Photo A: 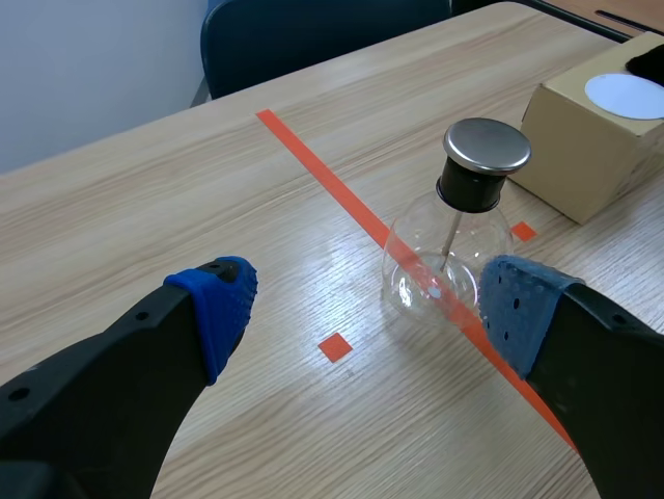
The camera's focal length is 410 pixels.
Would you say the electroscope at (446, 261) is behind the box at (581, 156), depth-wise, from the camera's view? no
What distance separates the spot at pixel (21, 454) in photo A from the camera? Estimated at 2.2 inches.
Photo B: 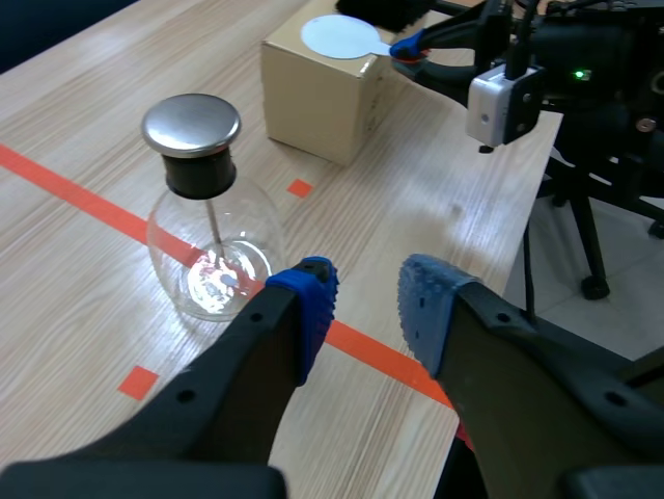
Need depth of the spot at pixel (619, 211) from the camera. The spot at pixel (619, 211) sits about 54.2 inches away.
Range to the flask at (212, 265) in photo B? 10.3 inches.
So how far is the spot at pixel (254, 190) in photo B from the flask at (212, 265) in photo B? About 2.2 inches apart.
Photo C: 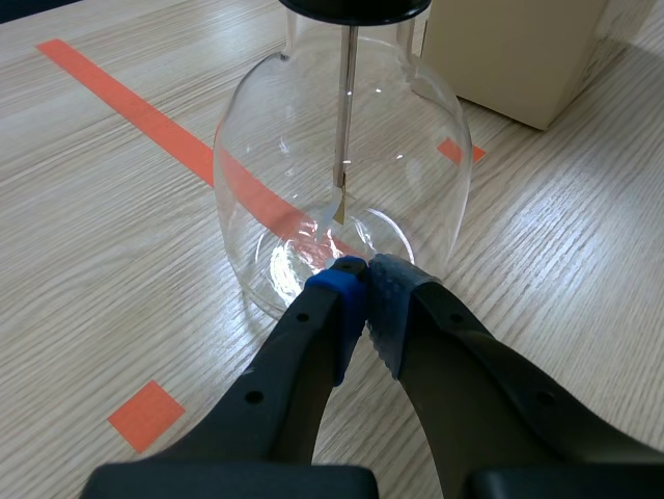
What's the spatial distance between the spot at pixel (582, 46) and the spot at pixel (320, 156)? I'd say 7.4 inches.
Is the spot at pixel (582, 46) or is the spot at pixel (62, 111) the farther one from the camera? That's the spot at pixel (62, 111).
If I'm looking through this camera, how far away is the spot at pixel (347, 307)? The camera is 4.1 inches from the spot at pixel (347, 307).
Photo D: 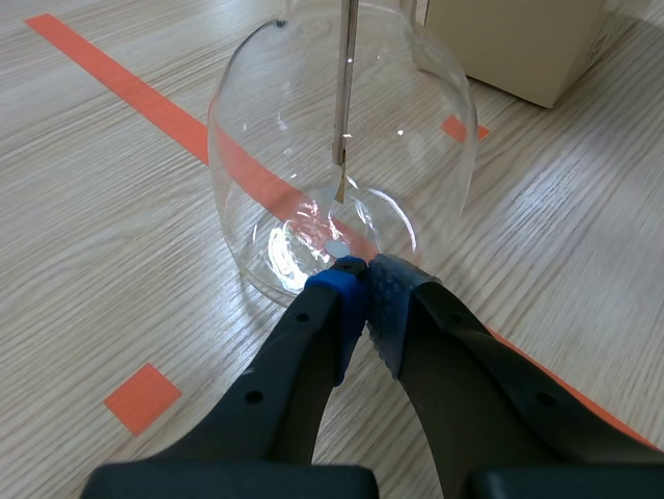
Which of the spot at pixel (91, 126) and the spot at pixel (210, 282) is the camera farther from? The spot at pixel (91, 126) sits farther back.
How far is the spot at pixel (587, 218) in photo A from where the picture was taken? Depth: 15.4 inches.
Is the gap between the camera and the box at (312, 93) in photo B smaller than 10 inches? no
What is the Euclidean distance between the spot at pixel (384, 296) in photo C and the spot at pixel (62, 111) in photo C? 10.8 inches
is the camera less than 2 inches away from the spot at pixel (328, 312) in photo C no
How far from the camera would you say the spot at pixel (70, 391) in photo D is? The camera is 5.9 inches from the spot at pixel (70, 391) in photo D.
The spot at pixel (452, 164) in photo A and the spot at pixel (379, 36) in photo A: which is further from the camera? It's the spot at pixel (379, 36) in photo A.
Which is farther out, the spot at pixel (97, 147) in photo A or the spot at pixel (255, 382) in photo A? I think the spot at pixel (97, 147) in photo A.
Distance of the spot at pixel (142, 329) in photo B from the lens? Looks like 12.0 inches.
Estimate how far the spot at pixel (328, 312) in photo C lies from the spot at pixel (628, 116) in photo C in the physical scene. Straight line: 11.4 inches.
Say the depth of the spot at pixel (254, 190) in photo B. That's 10.7 inches.
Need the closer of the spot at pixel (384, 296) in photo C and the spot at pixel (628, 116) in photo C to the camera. The spot at pixel (384, 296) in photo C, by the look of it.
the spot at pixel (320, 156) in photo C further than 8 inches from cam no
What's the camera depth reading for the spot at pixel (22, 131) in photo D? The camera is 9.3 inches from the spot at pixel (22, 131) in photo D.
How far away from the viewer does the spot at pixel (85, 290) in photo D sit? The camera is 6.8 inches from the spot at pixel (85, 290) in photo D.
